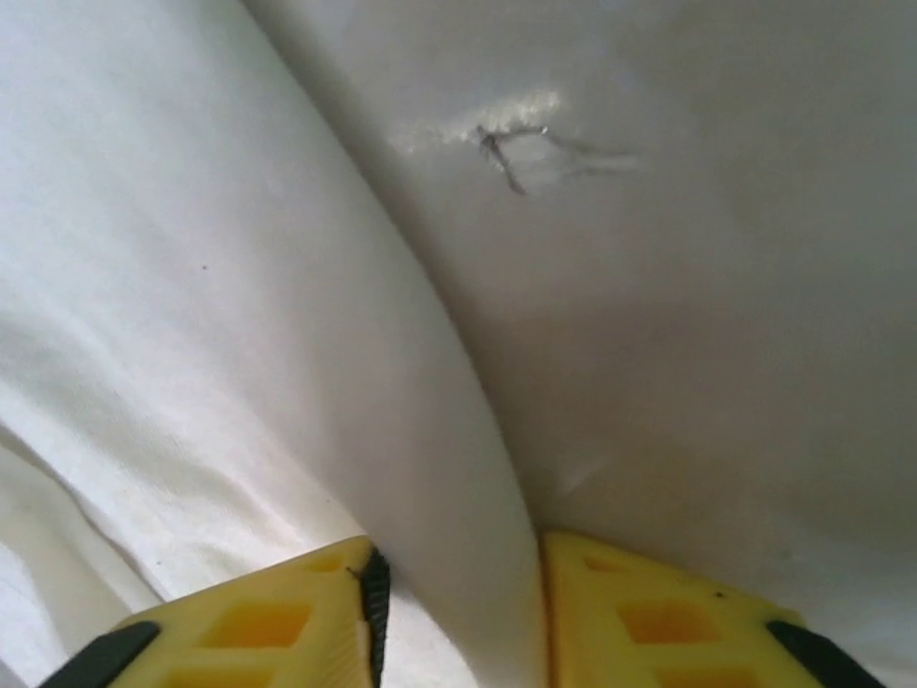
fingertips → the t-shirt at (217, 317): 56 mm
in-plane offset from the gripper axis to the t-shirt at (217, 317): 37 mm left, 40 mm up
